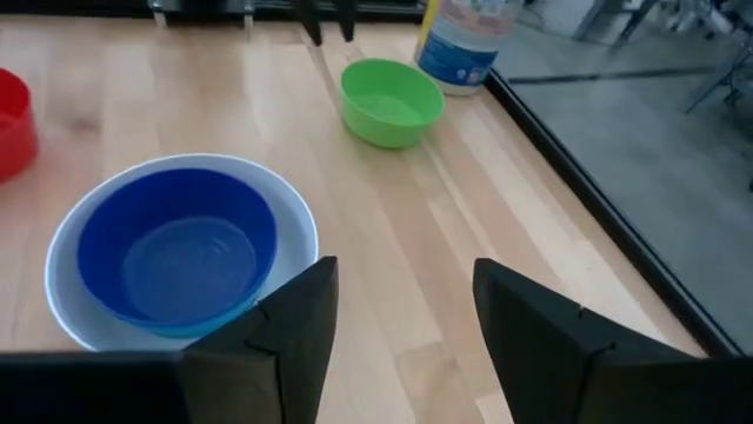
Question: How wide does the hand have to open to take the green bowl @ (391, 101)?
Answer: 119 mm.

Question: I want the one farther from the camera, the blue bowl @ (178, 250) or the green bowl @ (391, 101).
Answer: The green bowl.

